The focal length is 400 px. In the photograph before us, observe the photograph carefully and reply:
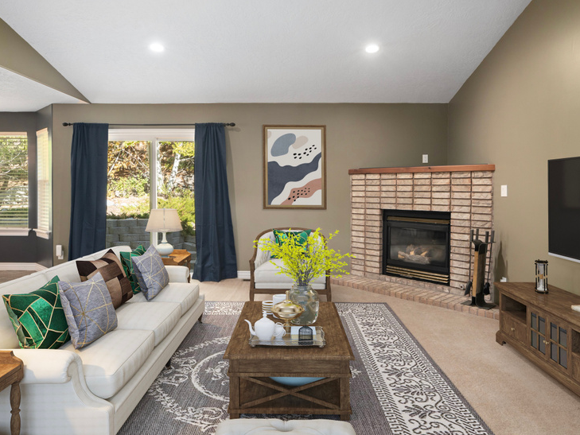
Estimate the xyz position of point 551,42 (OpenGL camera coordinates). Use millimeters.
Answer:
(2294, 1536, -3463)

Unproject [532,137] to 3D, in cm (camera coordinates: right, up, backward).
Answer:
(231, 76, -379)

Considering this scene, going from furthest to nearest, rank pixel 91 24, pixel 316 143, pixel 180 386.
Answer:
1. pixel 316 143
2. pixel 91 24
3. pixel 180 386

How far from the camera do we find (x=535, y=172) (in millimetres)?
3756

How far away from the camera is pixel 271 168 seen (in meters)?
5.86

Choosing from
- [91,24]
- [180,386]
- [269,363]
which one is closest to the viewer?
[269,363]

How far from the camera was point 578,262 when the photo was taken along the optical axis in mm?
3211

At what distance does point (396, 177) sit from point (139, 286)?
3527 millimetres

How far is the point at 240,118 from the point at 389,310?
133 inches

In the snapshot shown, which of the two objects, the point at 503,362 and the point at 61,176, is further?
the point at 61,176

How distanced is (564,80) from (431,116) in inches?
102

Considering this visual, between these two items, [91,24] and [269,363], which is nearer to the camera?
[269,363]

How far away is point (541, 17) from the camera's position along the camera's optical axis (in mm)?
3594

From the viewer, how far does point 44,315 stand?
2121mm

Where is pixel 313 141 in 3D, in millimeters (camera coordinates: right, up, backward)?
(349, 1110, -5824)

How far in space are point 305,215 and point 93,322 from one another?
12.7 feet

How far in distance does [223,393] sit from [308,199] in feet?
11.9

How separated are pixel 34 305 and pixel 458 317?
380 cm

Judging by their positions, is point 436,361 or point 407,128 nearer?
point 436,361

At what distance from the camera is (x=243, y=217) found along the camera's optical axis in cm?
591

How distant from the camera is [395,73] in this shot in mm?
4981

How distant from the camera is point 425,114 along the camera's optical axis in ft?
19.3

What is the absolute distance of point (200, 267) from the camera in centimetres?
580
